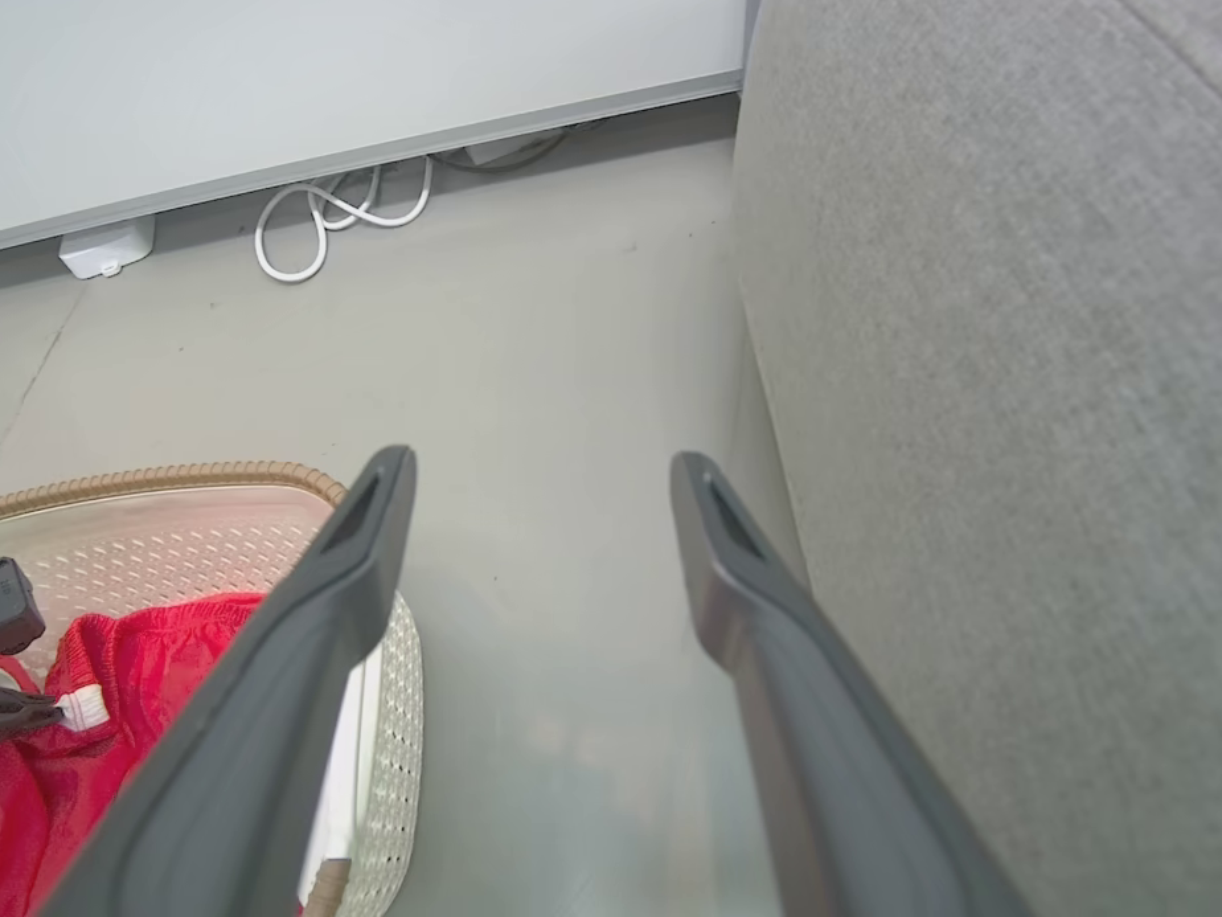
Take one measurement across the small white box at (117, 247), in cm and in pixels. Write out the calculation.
Real size ≈ 9.6 cm
Endpoints: (62, 261), (152, 240)
Apparent size = √((152 − 62)² + (261 − 240)²) = 92 px
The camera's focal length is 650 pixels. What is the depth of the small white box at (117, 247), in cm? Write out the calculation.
Depth = focal length × real size ÷ apparent size = 650 × 9.6 ÷ 92 = 67.8 cm
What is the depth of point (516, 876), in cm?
33.8
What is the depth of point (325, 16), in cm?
51.3
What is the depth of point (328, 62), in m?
0.54
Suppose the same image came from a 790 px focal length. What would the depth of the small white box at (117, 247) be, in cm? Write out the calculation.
Depth = focal length × real size ÷ apparent size = 790 × 9.6 ÷ 92 = 82.4 cm
